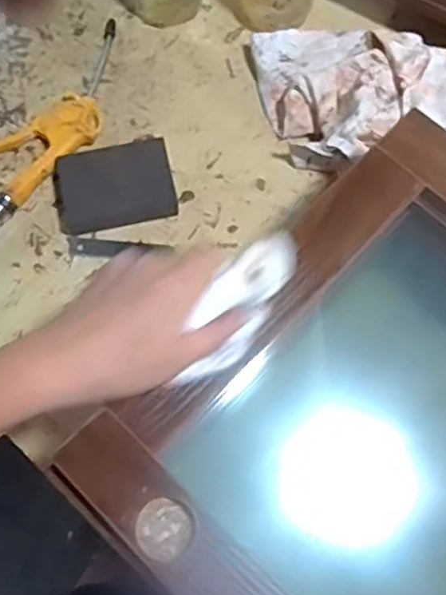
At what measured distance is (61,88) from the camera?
62.1 centimetres

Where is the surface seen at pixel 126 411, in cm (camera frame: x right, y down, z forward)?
(-5.9, 7.0, 38.6)

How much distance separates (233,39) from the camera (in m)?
0.65

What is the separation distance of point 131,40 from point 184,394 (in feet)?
1.35

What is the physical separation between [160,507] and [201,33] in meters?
0.48

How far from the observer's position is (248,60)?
635 millimetres

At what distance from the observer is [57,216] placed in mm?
576

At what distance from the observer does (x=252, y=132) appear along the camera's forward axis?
0.62 m

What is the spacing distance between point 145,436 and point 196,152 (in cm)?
31.6

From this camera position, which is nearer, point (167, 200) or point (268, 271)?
point (268, 271)

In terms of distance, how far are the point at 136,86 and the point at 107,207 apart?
140 millimetres

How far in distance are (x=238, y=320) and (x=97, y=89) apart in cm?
33.9

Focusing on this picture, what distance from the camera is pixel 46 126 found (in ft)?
1.94

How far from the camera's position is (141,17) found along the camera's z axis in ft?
2.13

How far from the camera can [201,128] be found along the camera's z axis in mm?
614

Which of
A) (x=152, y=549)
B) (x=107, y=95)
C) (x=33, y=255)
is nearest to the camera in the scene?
(x=152, y=549)

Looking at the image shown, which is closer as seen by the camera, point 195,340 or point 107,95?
point 195,340

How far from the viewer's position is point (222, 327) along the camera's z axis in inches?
15.39

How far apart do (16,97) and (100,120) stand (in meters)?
0.09

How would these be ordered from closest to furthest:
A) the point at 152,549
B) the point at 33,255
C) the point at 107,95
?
the point at 152,549 → the point at 33,255 → the point at 107,95

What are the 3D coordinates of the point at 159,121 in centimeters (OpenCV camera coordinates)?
(-6.1, -17.0, 61.5)

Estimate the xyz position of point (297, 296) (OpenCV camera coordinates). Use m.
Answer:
(0.048, -0.001, 0.414)
